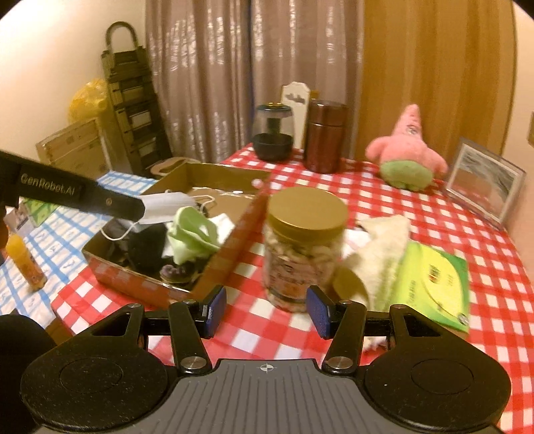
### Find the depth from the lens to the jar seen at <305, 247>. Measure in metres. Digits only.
0.262

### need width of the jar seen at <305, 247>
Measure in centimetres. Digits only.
9.0

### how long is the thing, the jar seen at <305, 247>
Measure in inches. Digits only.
6.4

